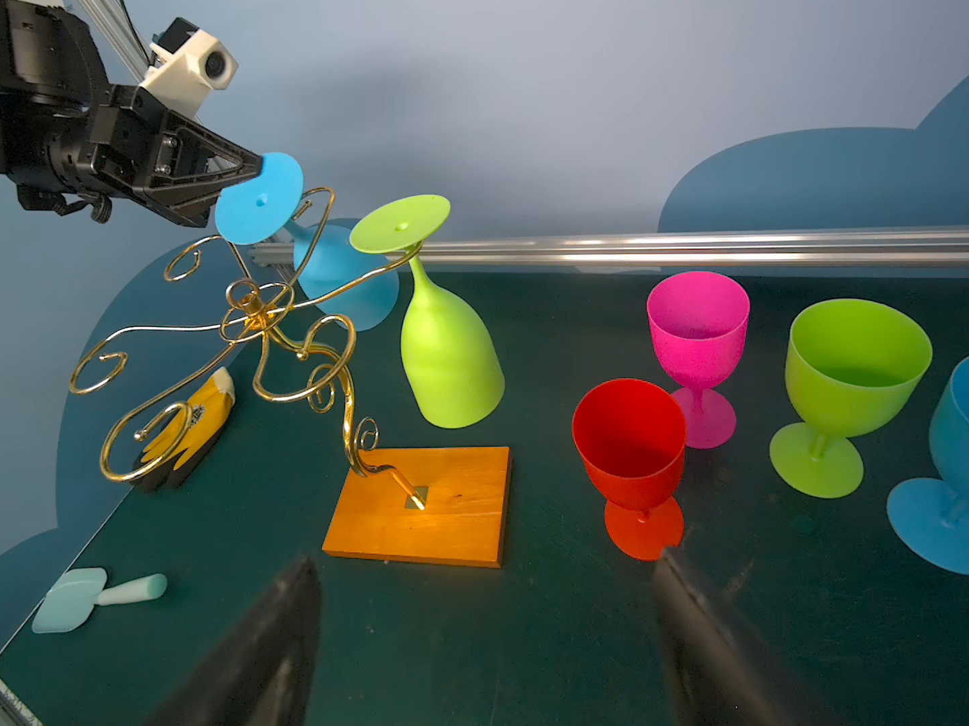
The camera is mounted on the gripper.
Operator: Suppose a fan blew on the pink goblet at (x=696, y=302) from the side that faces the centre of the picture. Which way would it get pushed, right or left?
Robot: Right.
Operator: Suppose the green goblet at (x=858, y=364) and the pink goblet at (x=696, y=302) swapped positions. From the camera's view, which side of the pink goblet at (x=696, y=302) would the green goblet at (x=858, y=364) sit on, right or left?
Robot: Left.
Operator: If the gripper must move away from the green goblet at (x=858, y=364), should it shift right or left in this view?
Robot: Left.
